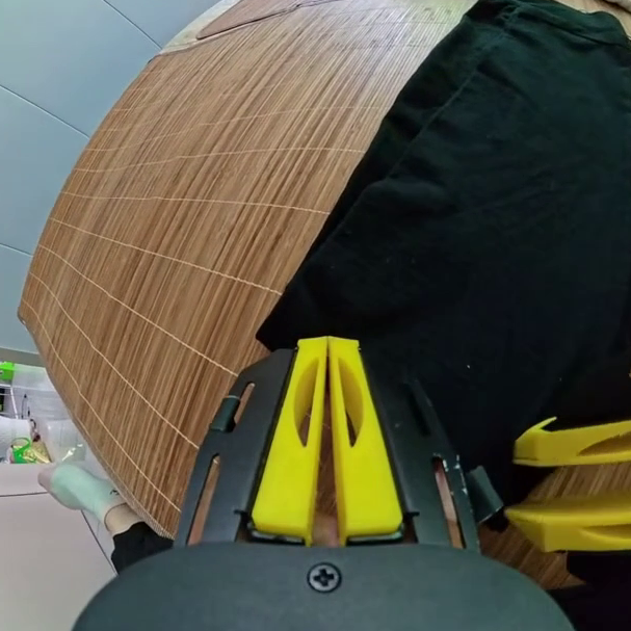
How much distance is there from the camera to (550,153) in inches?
6.17

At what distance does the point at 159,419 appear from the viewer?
0.900ft

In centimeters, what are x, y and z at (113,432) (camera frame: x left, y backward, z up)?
(26.1, -30.5, -14.3)

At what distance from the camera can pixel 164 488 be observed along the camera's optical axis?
250 mm

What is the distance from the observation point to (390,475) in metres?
0.067

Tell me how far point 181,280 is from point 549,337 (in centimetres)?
33.6

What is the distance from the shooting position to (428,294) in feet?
0.570

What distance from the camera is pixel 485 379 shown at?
0.481 feet

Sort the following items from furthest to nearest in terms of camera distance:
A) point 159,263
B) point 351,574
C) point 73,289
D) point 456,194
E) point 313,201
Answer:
1. point 73,289
2. point 159,263
3. point 313,201
4. point 456,194
5. point 351,574

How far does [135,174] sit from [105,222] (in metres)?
0.106

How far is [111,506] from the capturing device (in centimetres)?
35.8

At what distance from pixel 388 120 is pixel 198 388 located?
0.988 feet

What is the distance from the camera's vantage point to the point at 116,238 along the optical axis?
417 mm

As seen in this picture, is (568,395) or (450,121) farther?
(450,121)

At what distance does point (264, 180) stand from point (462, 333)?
0.812 feet

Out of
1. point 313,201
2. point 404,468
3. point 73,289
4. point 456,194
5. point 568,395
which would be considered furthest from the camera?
point 73,289

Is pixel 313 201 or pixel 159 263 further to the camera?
pixel 159 263

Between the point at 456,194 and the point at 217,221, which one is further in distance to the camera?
the point at 217,221

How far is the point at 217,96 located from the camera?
411 mm

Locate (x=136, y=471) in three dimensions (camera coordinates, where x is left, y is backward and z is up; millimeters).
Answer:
(210, -272, -174)

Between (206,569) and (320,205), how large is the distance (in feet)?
0.856

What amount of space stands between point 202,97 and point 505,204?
53.9 centimetres

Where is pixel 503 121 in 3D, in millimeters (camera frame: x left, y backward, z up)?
(-146, -177, 159)
